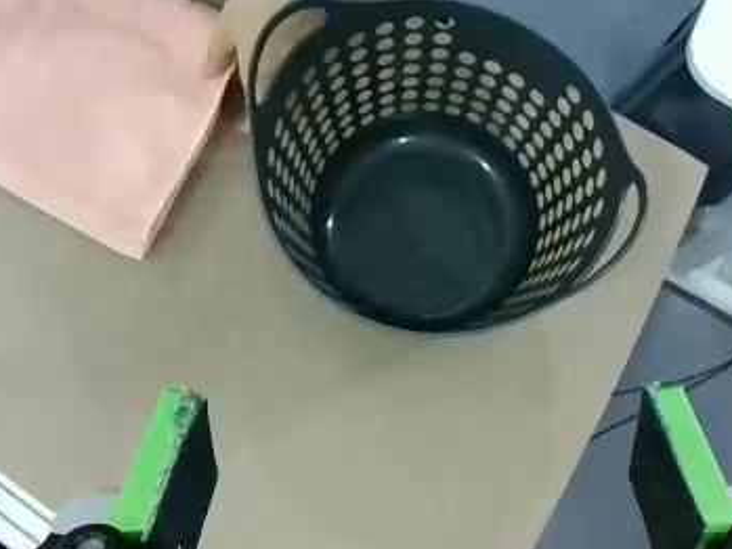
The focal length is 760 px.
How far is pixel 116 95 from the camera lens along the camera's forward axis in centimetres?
72.0

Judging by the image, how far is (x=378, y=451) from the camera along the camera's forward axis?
656 mm

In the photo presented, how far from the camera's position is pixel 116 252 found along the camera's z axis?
690 mm

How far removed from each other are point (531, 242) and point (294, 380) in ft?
0.796

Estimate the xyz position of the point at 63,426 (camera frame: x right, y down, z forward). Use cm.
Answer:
(-28.0, 14.4, 65.9)

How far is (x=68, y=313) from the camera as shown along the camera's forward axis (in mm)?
680

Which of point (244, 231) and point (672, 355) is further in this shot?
point (672, 355)

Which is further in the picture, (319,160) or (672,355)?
(672,355)

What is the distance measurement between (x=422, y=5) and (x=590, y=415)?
1.272 feet

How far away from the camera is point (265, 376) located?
2.192 ft

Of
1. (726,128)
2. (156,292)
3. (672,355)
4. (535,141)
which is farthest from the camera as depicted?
(672,355)

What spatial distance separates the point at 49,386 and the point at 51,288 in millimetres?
94

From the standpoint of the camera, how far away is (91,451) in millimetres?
655

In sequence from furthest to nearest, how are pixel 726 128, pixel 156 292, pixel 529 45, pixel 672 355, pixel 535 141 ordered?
pixel 672 355 → pixel 726 128 → pixel 156 292 → pixel 535 141 → pixel 529 45

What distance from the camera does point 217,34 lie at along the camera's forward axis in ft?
2.122

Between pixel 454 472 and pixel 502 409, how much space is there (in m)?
0.070

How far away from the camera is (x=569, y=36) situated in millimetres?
1692

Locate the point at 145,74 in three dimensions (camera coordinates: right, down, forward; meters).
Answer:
(-0.223, -0.198, 0.724)

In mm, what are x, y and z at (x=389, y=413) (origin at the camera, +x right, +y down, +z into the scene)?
(20, 123, 661)

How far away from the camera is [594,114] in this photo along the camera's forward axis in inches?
20.49

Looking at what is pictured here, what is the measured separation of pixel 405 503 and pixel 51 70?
554 millimetres

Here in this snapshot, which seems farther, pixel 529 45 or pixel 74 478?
pixel 74 478

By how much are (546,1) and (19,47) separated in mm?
1342
